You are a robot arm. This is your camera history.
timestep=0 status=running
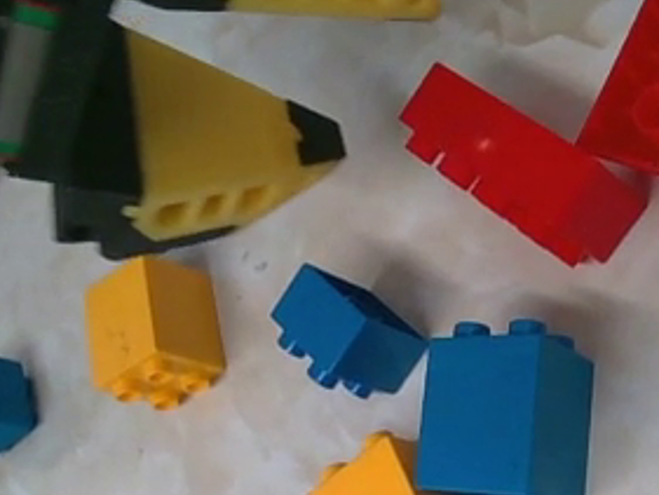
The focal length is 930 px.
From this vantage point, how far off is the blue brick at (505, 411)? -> That's 21.1 cm.
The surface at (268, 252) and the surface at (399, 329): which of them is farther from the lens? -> The surface at (268, 252) is the more distant one.
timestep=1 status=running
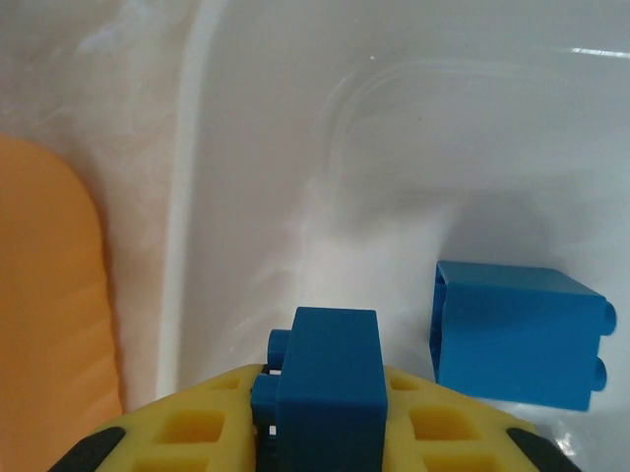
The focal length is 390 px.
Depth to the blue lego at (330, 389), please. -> Looks like 6.5 cm.
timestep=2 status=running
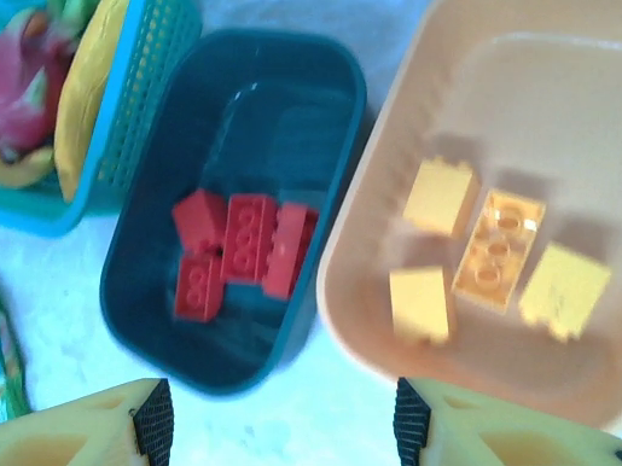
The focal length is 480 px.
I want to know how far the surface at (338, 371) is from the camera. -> I'd estimate 33.2 cm.
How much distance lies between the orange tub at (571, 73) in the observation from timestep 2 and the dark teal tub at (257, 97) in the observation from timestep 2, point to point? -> About 22.7 cm apart.
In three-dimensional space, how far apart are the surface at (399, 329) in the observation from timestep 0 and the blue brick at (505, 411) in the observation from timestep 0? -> Around 5.6 cm, point to point.
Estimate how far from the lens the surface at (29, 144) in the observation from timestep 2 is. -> Depth: 44.4 cm.
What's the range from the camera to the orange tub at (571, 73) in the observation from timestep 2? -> It's about 29.7 cm away.
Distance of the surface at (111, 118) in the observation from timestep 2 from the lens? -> The surface at (111, 118) in the observation from timestep 2 sits about 32.0 cm away.
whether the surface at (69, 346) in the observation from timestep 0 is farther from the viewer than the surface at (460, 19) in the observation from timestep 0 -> Yes.
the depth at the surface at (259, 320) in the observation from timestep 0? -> The surface at (259, 320) in the observation from timestep 0 sits about 31.9 cm away.
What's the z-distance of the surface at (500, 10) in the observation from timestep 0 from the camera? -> About 29.3 cm from the camera.
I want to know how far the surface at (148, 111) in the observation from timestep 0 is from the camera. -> Somewhere near 23.6 cm.
